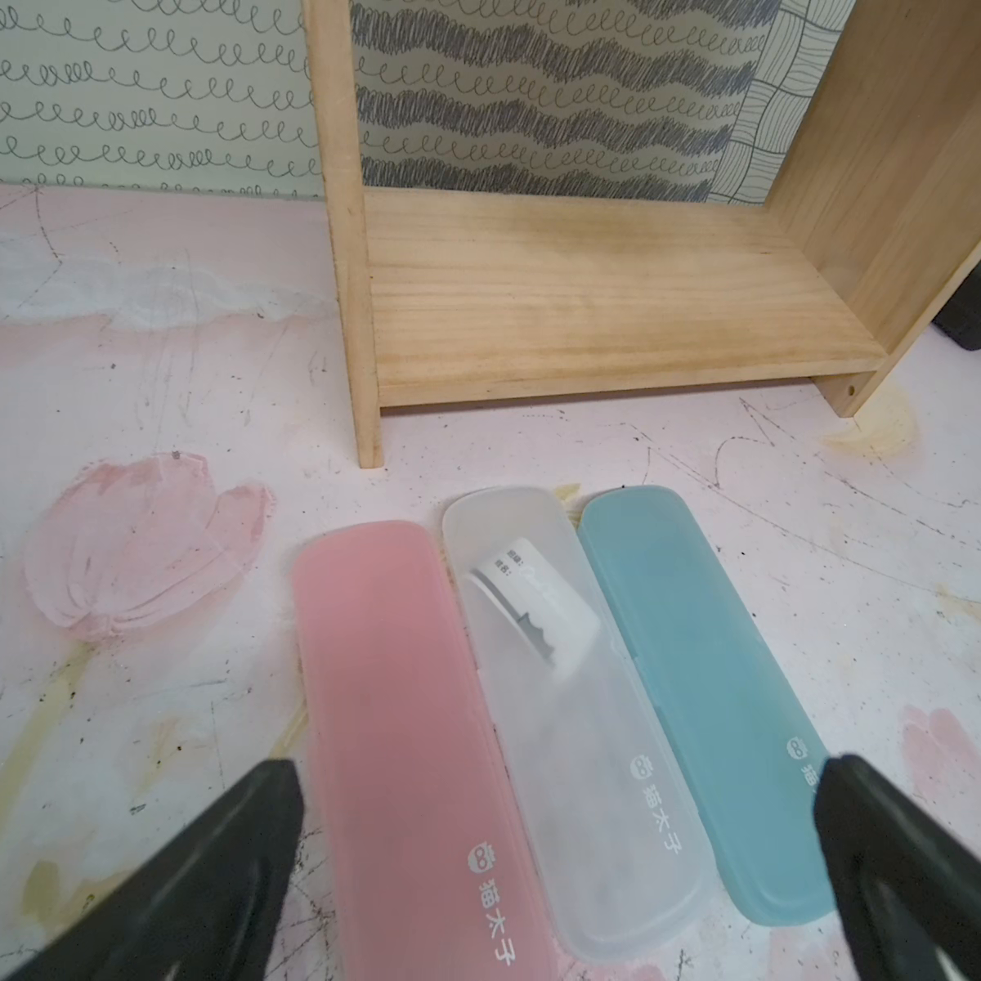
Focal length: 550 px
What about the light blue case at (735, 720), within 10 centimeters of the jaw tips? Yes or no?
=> no
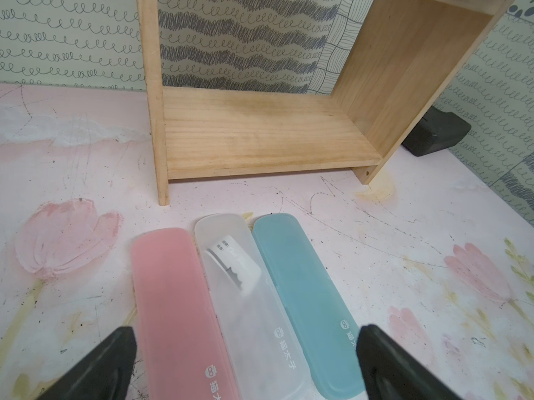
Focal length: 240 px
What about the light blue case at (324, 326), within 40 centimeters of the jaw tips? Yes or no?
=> yes
